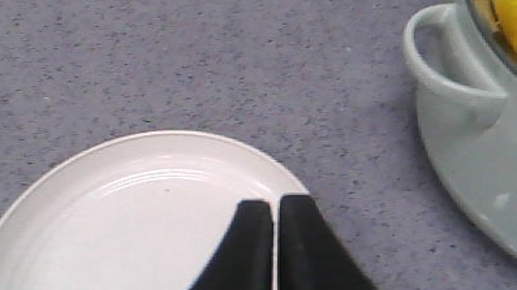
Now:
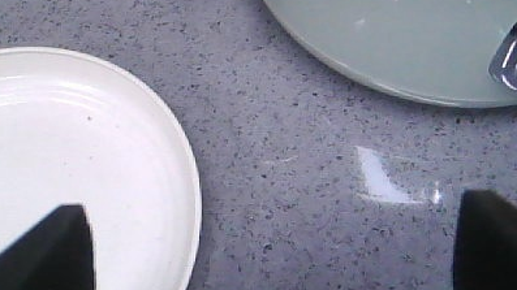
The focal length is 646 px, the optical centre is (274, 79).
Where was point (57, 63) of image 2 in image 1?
[239, 154]
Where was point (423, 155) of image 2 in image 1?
out of view
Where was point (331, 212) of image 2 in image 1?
out of view
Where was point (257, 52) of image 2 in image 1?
[405, 192]
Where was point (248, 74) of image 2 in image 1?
[394, 210]
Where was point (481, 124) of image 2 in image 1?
out of view
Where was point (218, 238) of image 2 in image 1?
out of view
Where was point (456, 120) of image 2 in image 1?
out of view
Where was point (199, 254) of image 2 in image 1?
out of view
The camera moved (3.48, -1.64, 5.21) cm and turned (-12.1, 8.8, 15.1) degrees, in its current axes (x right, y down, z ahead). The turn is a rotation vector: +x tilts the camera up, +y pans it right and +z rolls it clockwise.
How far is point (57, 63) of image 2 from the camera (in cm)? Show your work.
Match in image 1: (239, 154)
Lens distortion: small
Without the rotation = (239, 154) rotated by (12.1, -8.8, -15.1) degrees = (142, 38)
Disparity in x = 142 − 57 = 85 px
Pixels from centre = 142 − 274 = -132 px
Depth = (focal length × move right − pixels from centre × move ahead) / disparity = (646 × 3.48 − (-132) × 5.21) / 85 = (2248.08 − (-687.72)) / 85 = 2935.8 / 85 = 34.5 cm
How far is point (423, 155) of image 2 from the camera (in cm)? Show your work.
Match in image 1: out of view, so can't triangulate
Depth ≈ 34.6 cm
